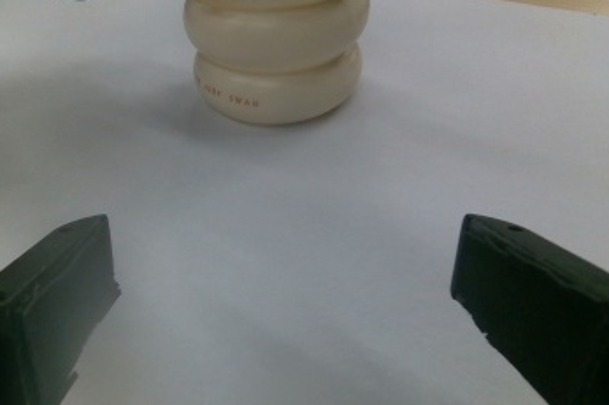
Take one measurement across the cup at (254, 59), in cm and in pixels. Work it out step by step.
Real span ≈ 9.4 cm
Opposite edges: (195, 59), (360, 59)
Span in pixels = 360 − 195 = 165 px
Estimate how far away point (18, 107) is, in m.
0.263
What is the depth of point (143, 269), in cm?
16.1
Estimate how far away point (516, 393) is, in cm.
11.7
